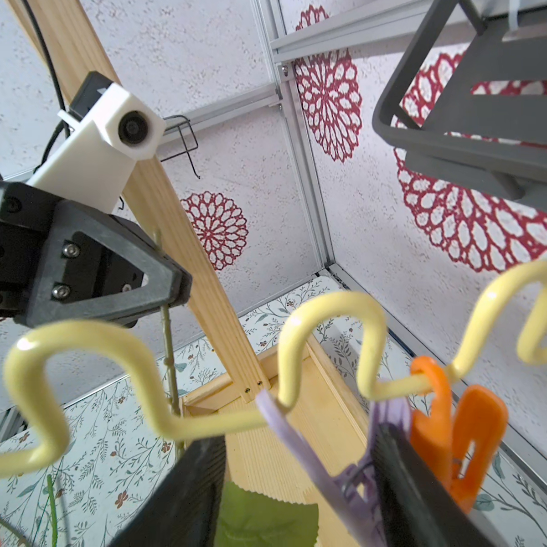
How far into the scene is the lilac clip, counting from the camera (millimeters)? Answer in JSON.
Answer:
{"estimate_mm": 89}
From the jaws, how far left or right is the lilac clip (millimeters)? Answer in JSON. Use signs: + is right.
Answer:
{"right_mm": 17}
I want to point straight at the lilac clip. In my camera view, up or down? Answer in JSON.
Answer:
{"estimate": "down"}
